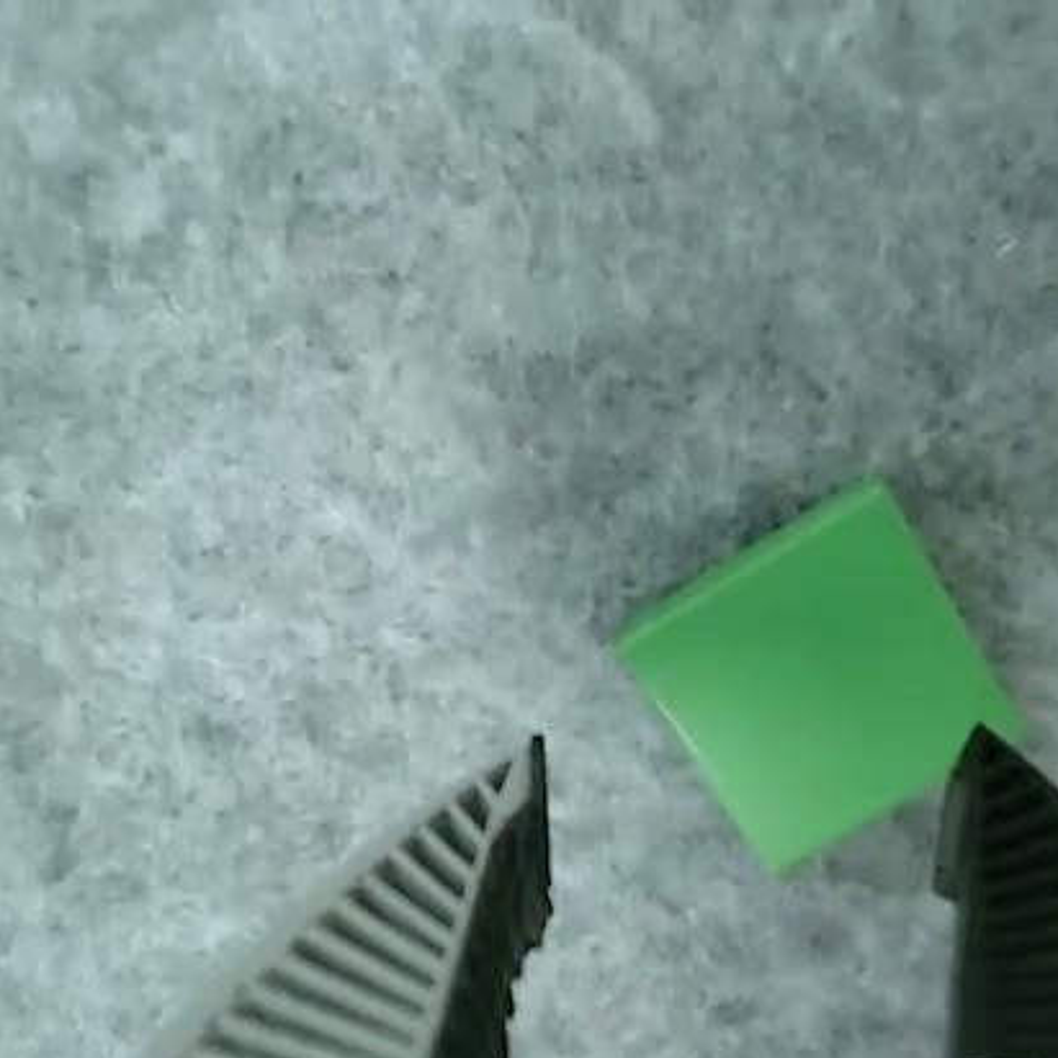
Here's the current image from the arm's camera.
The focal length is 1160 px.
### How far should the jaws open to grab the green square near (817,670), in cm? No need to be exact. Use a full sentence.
The green square near (817,670) has a width of 3cm.

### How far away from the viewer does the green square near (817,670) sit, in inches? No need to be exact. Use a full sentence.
In camera coordinates, the green square near (817,670) has a depth of 5in.

